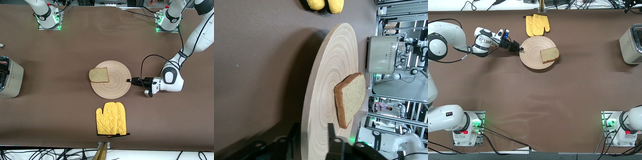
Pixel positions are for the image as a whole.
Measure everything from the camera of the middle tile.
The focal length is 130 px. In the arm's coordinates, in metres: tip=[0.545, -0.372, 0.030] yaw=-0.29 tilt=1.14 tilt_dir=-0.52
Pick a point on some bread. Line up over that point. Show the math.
Bread: pixel (351, 98)
Spot straight below the gripper: (292, 123)
Offset right in the picture: about 0.177 m
Offset up in the picture: about -0.031 m (measured parallel to the ground, though from here the point appears above the landing spot)
Picture right, in the arm's axes = (cos(yaw), sin(yaw)) = (cos(-0.29), sin(-0.29)) = (0.958, -0.286)
Picture up, in the arm's axes = (-sin(yaw), cos(yaw)) = (0.286, 0.958)
Move = offset right * picture right + offset up * picture up = 0.177 * (0.958, -0.286) + (-0.031) * (0.286, 0.958) = (0.161, -0.080) m
New position = tip + move = (0.545, -0.372) + (0.161, -0.080) = (0.706, -0.452) m
Distance to move = sqrt(0.161^2 + (-0.080)^2) = 0.180 m
Lined up before moving (within 0.02 m)? 0.180 >= 0.02, so no
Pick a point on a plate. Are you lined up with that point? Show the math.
Plate: pixel (330, 66)
Spot straight below the gripper: (292, 123)
Offset right in the picture: about 0.100 m
Offset up in the picture: about 0.063 m
Picture right, in the arm's axes = (cos(yaw), sin(yaw)) = (cos(-0.29), sin(-0.29)) = (0.958, -0.286)
Picture up, in the arm's axes = (-sin(yaw), cos(yaw)) = (0.286, 0.958)
Move = offset right * picture right + offset up * picture up = 0.100 * (0.958, -0.286) + 0.063 * (0.286, 0.958) = (0.114, 0.032) m
New position = tip + move = (0.545, -0.372) + (0.114, 0.032) = (0.659, -0.340) m
Distance to move = sqrt(0.114^2 + 0.032^2) = 0.118 m
Lined up (within 0.02 m)? 0.118 >= 0.02, so no
